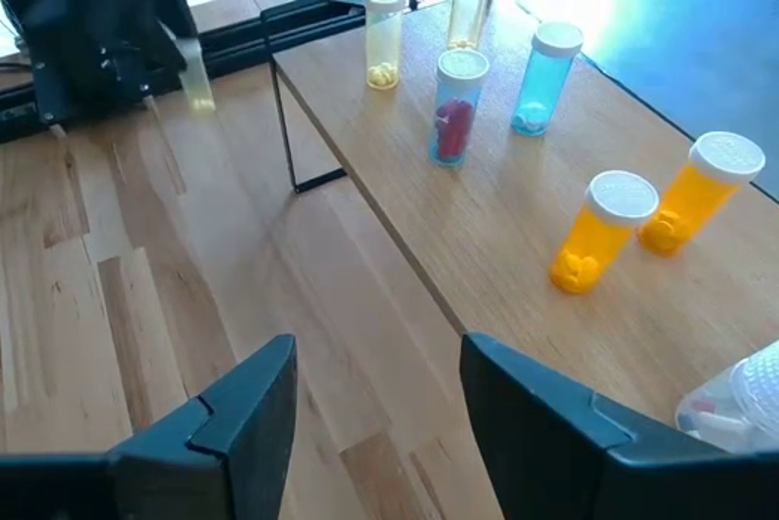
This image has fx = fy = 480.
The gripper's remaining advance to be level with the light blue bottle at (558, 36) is 7 inches.
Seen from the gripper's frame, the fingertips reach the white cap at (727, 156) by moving 6 inches to the right, 1 inch up and 4 inches forward.
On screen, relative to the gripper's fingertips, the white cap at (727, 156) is higher.
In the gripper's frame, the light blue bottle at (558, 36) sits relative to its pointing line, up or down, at 3 inches up.
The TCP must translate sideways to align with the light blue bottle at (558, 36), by 4 inches to the right.
